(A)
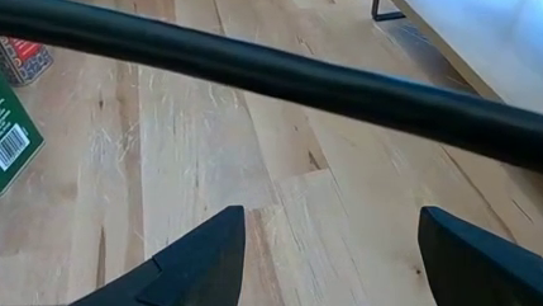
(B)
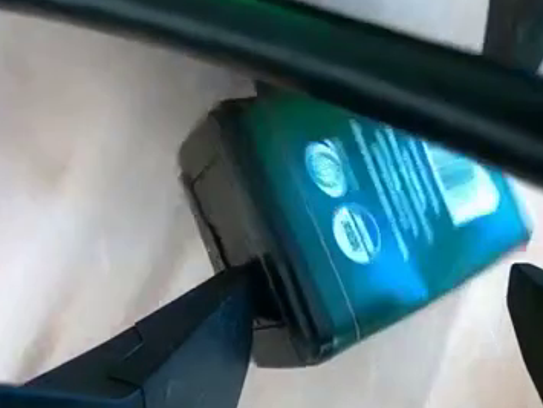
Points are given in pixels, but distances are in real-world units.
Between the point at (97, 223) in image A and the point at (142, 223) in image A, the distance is 0.030 meters.
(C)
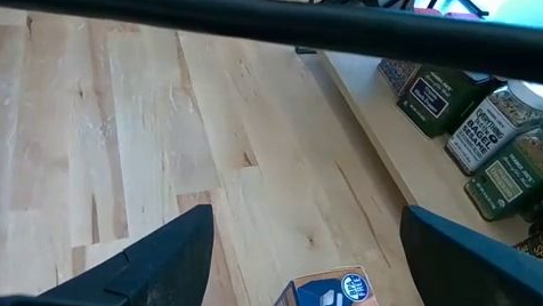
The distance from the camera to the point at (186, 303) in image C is 0.082 meters.
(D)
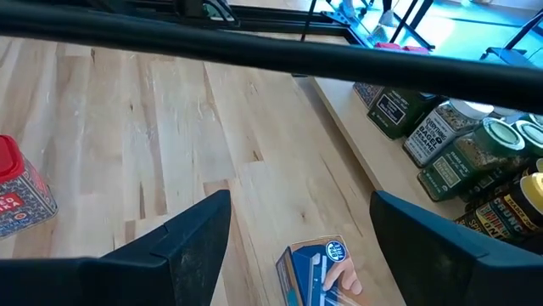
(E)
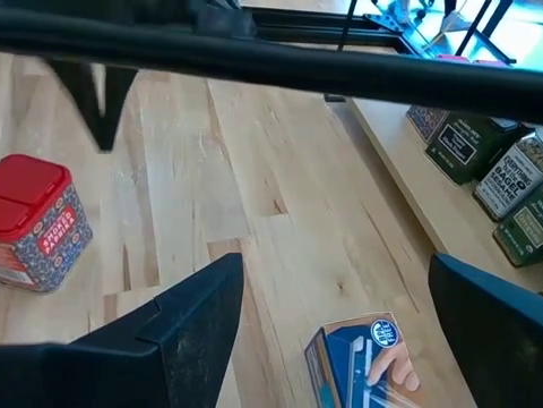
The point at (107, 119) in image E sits 0.251 meters from the camera.
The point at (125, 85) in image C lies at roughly 0.414 meters from the camera.
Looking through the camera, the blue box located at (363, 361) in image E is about 0.238 meters away.
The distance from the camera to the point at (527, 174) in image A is 0.280 meters.
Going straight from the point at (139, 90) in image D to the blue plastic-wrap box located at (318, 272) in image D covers 0.359 meters.
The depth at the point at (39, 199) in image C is 0.308 meters.
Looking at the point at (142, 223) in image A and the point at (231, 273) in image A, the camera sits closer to the point at (231, 273) in image A.
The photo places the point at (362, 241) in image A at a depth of 0.250 meters.
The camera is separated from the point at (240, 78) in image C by 0.465 meters.
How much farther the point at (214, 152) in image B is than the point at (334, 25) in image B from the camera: 0.044 meters.
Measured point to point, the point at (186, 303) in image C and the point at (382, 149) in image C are 0.325 meters apart.
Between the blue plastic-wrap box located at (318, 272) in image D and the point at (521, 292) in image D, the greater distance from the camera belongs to the blue plastic-wrap box located at (318, 272) in image D.
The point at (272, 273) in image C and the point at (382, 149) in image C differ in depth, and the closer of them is the point at (272, 273) in image C.
